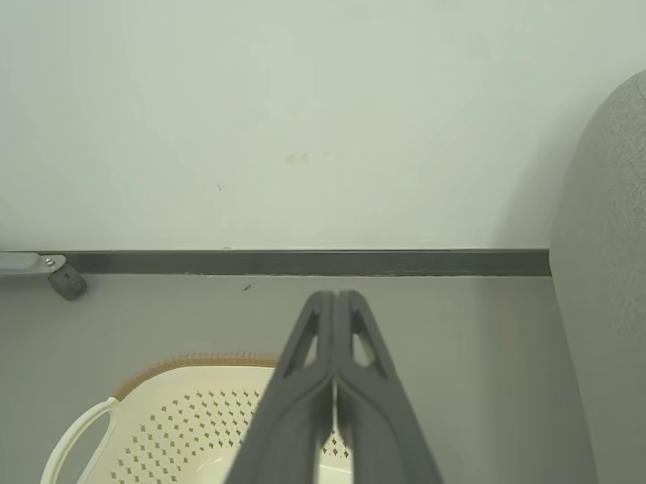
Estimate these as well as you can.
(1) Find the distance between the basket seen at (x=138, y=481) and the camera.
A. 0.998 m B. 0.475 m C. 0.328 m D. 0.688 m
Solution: B
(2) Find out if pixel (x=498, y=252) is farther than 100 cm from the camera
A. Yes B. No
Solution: B
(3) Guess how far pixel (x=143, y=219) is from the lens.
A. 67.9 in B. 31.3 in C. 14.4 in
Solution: B
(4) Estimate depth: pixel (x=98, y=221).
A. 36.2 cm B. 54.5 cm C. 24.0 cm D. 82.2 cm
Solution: D
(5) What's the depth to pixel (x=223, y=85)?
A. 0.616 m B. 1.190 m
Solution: A
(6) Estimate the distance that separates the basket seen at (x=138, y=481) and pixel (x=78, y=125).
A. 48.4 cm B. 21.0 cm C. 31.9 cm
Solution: A
